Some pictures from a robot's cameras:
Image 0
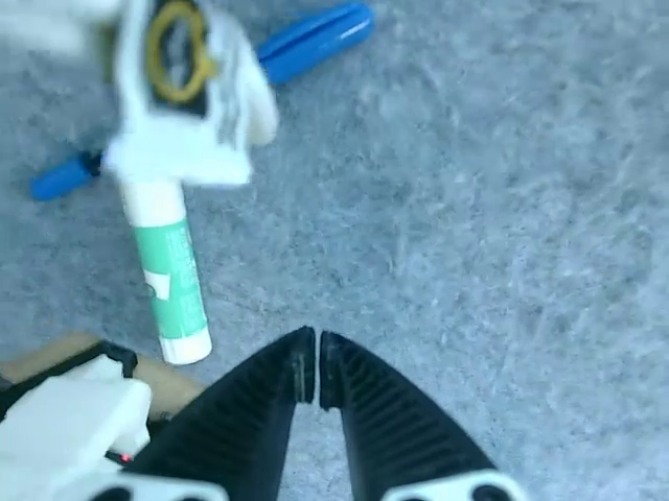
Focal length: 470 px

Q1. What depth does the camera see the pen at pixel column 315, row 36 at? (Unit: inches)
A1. 6.3

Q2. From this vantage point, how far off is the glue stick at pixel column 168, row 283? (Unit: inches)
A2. 7.6

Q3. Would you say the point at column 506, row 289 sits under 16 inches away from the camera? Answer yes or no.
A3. yes

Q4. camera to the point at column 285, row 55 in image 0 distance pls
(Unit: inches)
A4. 6.4

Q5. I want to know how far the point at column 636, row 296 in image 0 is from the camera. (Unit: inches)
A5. 7.6

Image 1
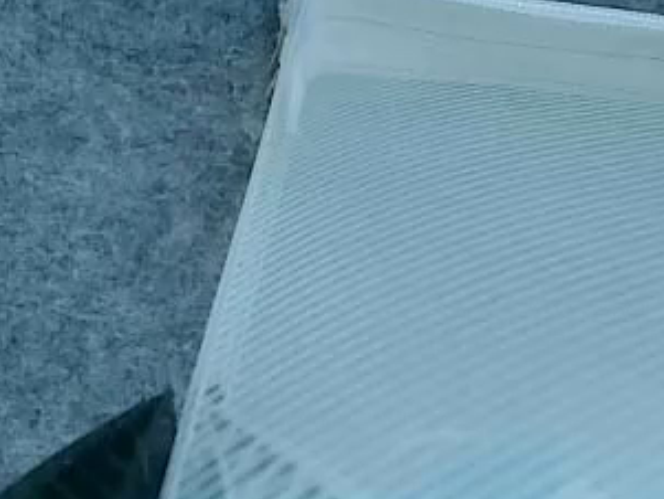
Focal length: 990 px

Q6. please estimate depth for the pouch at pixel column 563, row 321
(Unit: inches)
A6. 9.2

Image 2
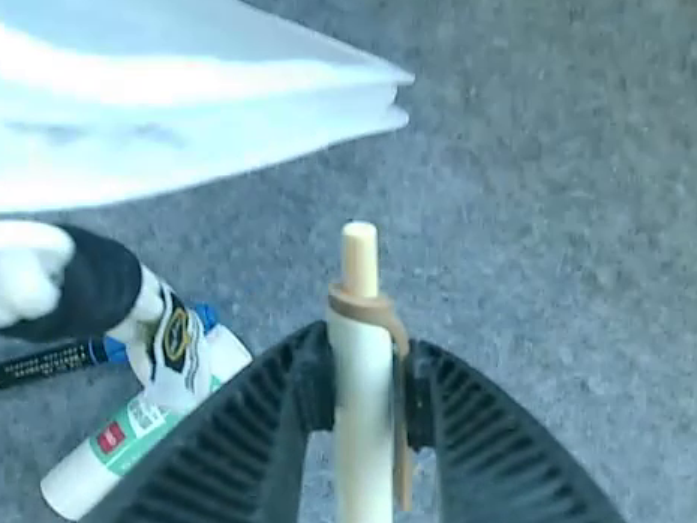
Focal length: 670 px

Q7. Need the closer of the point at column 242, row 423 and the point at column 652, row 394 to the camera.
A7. point at column 242, row 423

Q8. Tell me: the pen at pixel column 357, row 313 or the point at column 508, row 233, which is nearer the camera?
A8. pen at pixel column 357, row 313

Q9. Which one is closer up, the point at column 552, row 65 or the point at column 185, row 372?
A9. point at column 185, row 372

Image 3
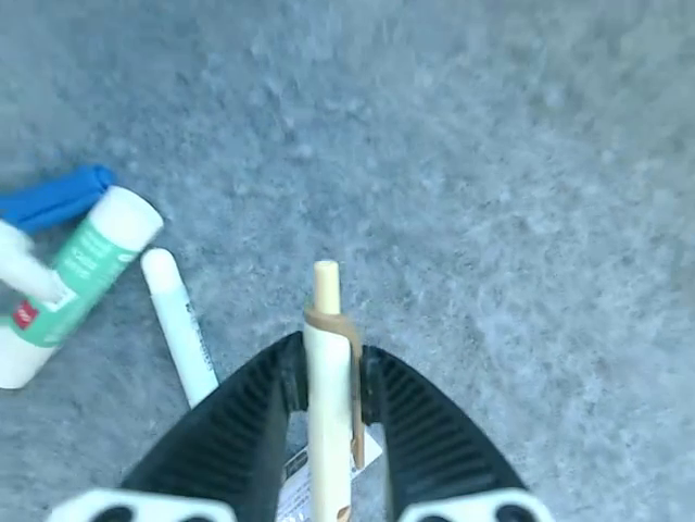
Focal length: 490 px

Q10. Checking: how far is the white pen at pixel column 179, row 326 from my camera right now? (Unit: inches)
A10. 7.0

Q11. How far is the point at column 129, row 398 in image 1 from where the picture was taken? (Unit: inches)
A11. 10.1

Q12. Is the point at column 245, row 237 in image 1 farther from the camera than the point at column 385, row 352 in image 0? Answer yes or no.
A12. yes

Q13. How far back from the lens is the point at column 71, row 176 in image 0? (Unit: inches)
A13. 7.1

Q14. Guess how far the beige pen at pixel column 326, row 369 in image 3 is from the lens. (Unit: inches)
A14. 4.8

